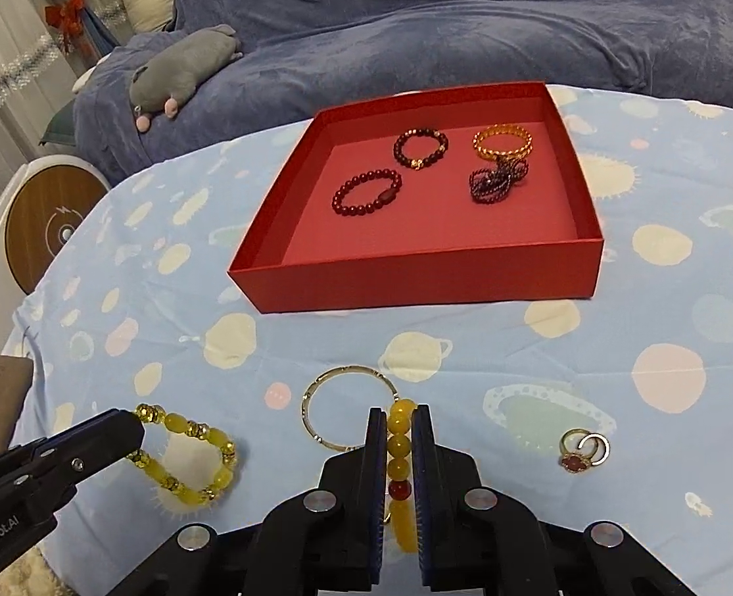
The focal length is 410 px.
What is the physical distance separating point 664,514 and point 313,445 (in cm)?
19.7

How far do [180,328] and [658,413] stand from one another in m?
0.36

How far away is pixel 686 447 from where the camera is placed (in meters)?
0.15

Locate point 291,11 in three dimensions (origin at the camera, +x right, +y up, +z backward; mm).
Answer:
(-282, 1002, -1155)

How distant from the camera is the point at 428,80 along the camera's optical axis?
791mm

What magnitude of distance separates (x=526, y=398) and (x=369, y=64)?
853 millimetres

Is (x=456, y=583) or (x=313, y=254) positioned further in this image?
(x=313, y=254)

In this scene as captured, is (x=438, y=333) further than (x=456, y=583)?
Yes

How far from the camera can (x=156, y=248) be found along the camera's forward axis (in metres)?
0.44

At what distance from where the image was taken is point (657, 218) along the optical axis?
0.25 m

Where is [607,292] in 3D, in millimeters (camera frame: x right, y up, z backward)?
(152, 5, -227)

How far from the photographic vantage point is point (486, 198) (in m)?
0.31

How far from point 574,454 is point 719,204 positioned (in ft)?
0.83

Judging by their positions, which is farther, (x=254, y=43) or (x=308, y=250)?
(x=254, y=43)

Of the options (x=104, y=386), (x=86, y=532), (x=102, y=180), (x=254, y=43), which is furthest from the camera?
(x=254, y=43)

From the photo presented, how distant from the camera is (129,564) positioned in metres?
0.20

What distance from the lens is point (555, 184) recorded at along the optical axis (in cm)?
30.1

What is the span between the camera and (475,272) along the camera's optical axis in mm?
229

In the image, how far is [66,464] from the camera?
114 millimetres

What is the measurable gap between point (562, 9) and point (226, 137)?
941mm

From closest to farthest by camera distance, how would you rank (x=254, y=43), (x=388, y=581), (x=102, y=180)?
(x=388, y=581), (x=102, y=180), (x=254, y=43)

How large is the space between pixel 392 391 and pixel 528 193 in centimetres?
19.4

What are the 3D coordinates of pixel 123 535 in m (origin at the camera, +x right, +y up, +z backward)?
(-0.182, -0.167, -0.220)
